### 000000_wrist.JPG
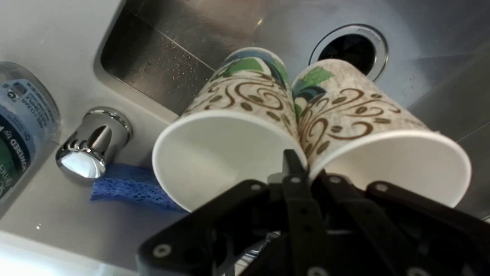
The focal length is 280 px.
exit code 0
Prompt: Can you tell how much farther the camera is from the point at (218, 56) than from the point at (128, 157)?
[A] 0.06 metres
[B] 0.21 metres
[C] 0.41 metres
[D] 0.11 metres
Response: [D] 0.11 metres

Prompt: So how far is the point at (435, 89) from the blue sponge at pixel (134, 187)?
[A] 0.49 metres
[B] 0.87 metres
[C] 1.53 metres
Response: [A] 0.49 metres

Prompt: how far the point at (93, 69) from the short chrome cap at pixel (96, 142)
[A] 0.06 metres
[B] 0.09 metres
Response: [A] 0.06 metres

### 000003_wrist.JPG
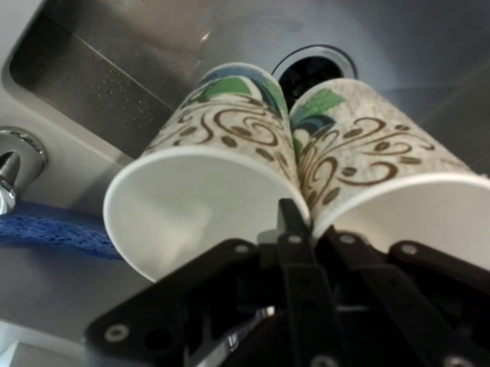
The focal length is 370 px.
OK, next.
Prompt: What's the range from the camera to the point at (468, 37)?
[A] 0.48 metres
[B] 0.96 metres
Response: [A] 0.48 metres

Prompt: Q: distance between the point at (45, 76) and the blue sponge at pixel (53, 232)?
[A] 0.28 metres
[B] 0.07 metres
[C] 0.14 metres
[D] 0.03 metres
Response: [C] 0.14 metres

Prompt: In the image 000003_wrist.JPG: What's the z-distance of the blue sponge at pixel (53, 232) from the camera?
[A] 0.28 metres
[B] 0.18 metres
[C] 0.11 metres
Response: [A] 0.28 metres

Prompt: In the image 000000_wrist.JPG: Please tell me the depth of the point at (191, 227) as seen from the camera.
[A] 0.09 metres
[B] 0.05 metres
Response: [A] 0.09 metres

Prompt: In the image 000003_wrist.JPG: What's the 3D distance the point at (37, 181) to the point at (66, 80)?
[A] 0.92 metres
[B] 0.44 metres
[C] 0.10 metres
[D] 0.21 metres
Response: [C] 0.10 metres

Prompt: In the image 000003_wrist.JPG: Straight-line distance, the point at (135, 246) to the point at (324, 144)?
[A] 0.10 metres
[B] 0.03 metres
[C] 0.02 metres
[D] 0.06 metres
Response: [A] 0.10 metres

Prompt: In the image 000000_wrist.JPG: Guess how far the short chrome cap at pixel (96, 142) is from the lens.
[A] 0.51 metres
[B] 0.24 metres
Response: [B] 0.24 metres

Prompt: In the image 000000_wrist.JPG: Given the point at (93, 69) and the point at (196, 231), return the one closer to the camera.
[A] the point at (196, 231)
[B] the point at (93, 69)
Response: [A] the point at (196, 231)

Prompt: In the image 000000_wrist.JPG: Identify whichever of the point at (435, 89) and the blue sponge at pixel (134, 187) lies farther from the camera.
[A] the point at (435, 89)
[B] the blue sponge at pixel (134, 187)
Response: [A] the point at (435, 89)

